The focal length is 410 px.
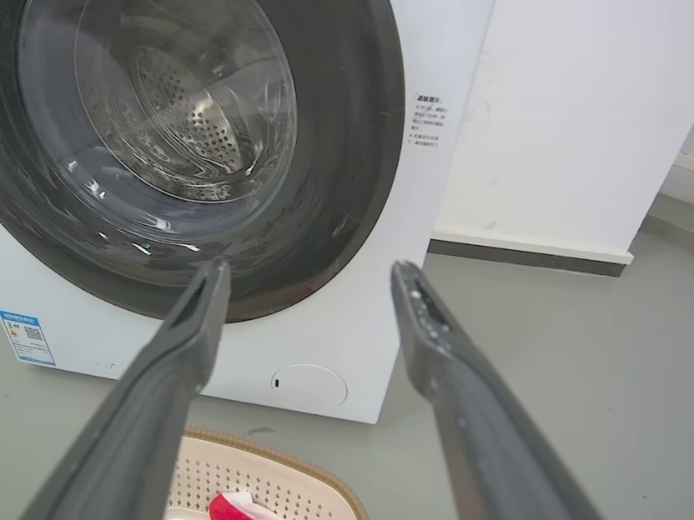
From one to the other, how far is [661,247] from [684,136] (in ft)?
1.701

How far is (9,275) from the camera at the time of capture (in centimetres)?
53.4

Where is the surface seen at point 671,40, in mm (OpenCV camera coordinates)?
(651, -441, 853)

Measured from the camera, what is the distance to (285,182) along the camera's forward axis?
0.411 metres

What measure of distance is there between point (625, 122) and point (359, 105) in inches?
34.39

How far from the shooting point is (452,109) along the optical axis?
38.6cm

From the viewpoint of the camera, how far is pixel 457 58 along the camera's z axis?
0.364m

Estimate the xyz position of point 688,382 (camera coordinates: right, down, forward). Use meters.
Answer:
(0.676, 0.244, 0.868)

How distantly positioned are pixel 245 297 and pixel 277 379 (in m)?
0.199

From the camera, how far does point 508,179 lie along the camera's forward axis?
3.434ft

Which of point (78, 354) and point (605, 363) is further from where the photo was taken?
point (605, 363)

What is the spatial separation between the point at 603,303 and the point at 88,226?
3.683 feet

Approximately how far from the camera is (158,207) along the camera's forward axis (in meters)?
0.481

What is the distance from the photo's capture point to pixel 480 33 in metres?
0.353

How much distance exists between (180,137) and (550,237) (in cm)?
99.2

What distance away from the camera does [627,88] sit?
911mm

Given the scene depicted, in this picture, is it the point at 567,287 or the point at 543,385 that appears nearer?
the point at 543,385

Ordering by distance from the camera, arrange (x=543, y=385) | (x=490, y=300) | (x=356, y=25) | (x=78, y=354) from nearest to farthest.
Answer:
(x=356, y=25) → (x=78, y=354) → (x=543, y=385) → (x=490, y=300)

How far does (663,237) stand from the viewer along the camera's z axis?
1.418m

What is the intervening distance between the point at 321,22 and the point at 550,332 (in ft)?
2.818

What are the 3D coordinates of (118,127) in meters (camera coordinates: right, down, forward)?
(-0.267, -0.156, 0.451)

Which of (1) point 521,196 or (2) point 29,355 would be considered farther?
(1) point 521,196

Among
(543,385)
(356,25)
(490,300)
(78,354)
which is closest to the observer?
(356,25)
